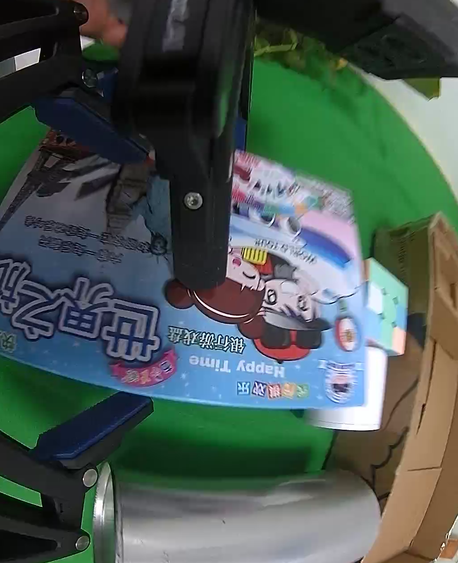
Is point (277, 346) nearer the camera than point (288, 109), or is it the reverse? Point (277, 346).
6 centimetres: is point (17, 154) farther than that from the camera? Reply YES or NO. YES.
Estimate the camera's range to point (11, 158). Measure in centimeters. Approx. 12.3 centimetres.
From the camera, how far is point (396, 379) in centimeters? Approx. 18.3 centimetres.
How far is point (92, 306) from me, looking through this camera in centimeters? Approx. 9.8 centimetres.
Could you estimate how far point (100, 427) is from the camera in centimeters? Approx. 7.5 centimetres.
